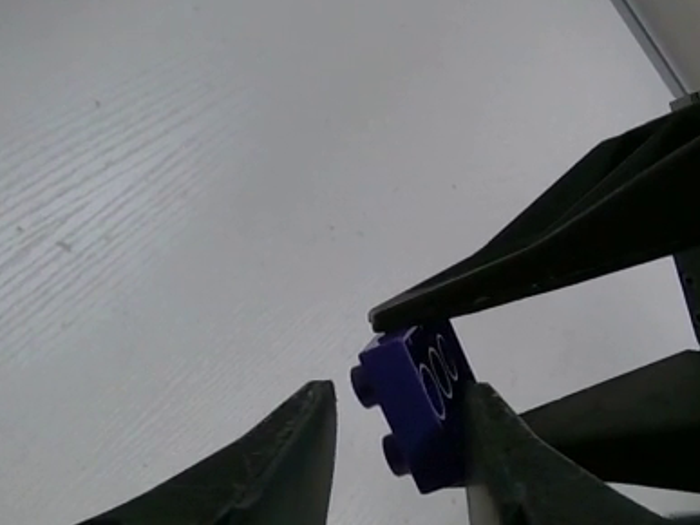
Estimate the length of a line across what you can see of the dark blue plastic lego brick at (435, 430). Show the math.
Actual size ≈ 3.3 cm
Edge pixels: (392, 333), (459, 484)
Size in the image = √((459 - 392)² + (484 - 333)²) = 165 px
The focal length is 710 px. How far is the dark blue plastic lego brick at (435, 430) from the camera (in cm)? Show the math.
Distance from the camera = focal length · actual size / size in the image = 710 · 3.3 / 165 = 14.2 cm
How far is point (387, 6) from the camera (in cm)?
47.7
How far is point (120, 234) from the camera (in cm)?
34.8
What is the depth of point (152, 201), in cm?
36.0
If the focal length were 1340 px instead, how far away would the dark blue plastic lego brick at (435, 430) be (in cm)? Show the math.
Distance from the camera = focal length · actual size / size in the image = 1340 · 3.3 / 165 = 26.8 cm
